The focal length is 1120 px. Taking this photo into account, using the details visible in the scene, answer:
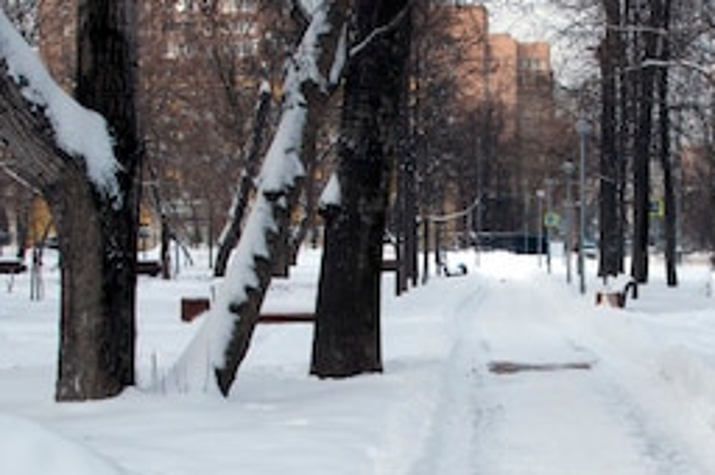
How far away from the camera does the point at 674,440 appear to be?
8768mm

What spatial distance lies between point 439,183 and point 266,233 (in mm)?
43799

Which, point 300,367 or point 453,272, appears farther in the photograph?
point 453,272

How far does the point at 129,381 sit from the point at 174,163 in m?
47.1

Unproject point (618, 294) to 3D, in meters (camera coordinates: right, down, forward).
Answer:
(5.71, 1.23, 24.03)

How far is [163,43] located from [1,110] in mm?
27695

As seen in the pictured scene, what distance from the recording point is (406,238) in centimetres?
3668

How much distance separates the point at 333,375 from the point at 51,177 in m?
4.11

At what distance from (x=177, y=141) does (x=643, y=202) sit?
26.2 m

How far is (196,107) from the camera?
157 feet

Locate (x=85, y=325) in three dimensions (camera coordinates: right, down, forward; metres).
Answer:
(-2.18, 0.74, 9.52)

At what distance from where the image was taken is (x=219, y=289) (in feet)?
34.5

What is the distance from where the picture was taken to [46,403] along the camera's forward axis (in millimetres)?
9746

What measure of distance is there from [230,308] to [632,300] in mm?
19186

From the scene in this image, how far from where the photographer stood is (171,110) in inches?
1922

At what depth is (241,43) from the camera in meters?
33.1

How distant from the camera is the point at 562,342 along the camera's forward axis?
60.8ft

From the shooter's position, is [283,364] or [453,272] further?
[453,272]

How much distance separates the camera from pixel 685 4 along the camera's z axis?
29643mm

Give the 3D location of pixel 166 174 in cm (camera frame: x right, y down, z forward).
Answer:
(-888, -285, 5595)
